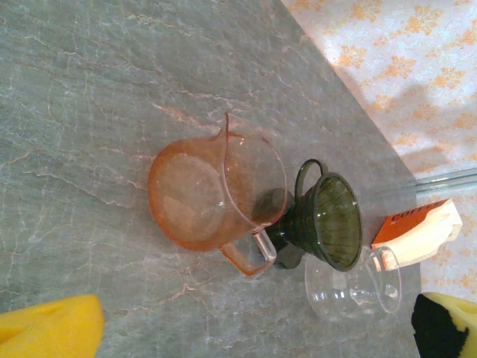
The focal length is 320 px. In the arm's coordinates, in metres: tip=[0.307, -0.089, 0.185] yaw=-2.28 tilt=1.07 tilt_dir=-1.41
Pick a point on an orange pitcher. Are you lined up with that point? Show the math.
Orange pitcher: at (222, 186)
Where the gripper would land, going straight down: (56, 297)
Error right in the image ≈ 0.069 m
Error up in the image ≈ 0.074 m
Image right, in the arm's axes = (cos(yaw), sin(yaw)) = (cos(-2.28), sin(-2.28)) = (-0.651, -0.759)
Image up, in the arm's axes = (-sin(yaw), cos(yaw)) = (0.759, -0.651)
Move = error right · image right + error up · image up = 0.069 · (-0.651, -0.759) + 0.074 · (0.759, -0.651) = (0.011, -0.101) m
New position = tip + move = (0.307, -0.089) + (0.011, -0.101) = (0.318, -0.190) m
Distance to move = √(0.011² + (-0.101)²) = 0.102 m
Lined up (within 0.02 m)? 0.102 ≥ 0.02, so no
